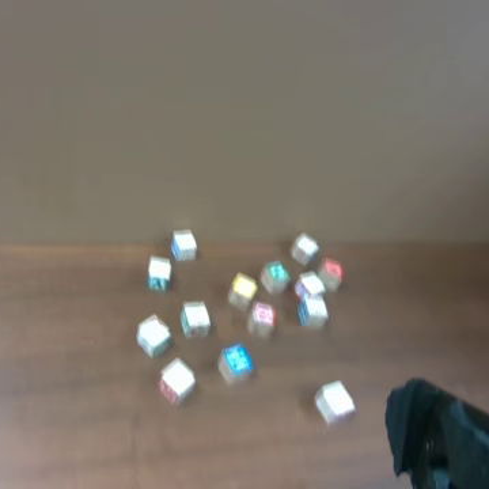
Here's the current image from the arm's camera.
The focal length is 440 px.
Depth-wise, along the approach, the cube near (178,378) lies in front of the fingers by 33 cm.
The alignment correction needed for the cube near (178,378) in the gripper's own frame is 1 cm to the left and 30 cm down.
